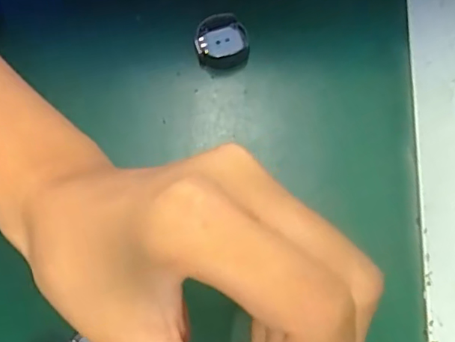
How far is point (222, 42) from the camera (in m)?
0.27
